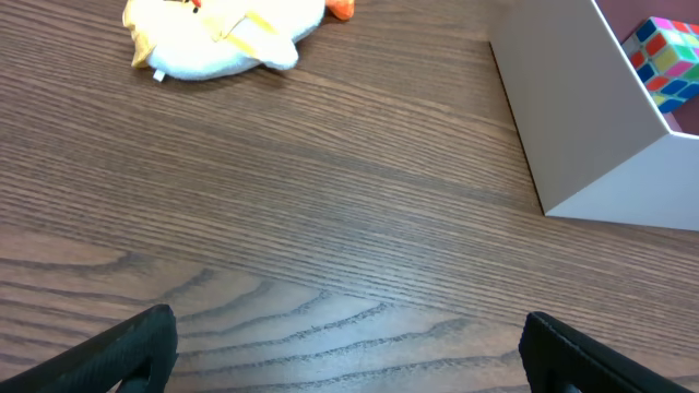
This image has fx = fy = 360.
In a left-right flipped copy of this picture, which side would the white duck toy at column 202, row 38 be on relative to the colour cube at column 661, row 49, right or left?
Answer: right
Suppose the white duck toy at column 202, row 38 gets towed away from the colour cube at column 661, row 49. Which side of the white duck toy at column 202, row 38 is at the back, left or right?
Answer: right
